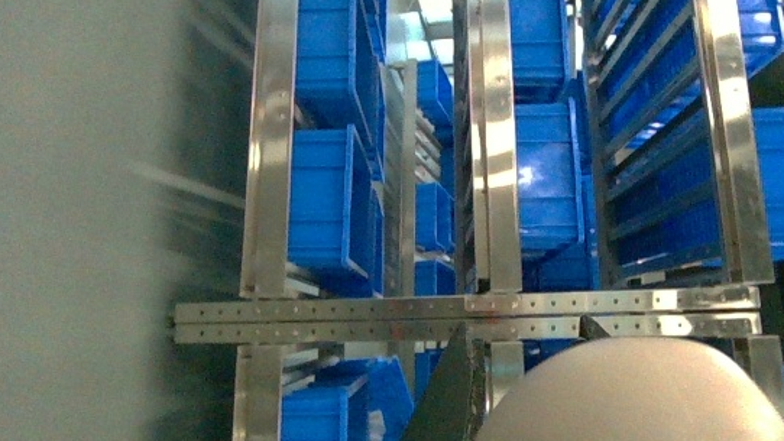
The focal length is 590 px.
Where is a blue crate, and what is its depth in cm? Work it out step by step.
Position in the image: (543, 71)
Edges: (510, 34), (565, 28)
Size in pixels = √((565 − 510)² + (34 − 28)²) = 55 px
True size ≈ 14.3 cm
Depth = focal length × true size ÷ size in pixels = 590 × 14.3 ÷ 55 = 153.4 cm
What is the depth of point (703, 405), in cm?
7.9
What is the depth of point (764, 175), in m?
1.40
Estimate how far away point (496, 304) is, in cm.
142.7
